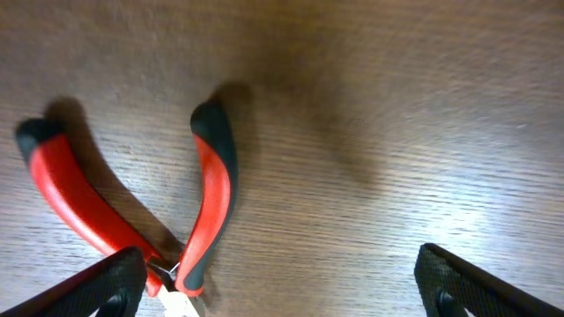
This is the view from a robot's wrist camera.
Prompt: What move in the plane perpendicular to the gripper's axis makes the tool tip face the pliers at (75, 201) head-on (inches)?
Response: 2.9 to the left and 0.5 up

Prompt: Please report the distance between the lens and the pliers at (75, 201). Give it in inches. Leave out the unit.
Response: 4.0

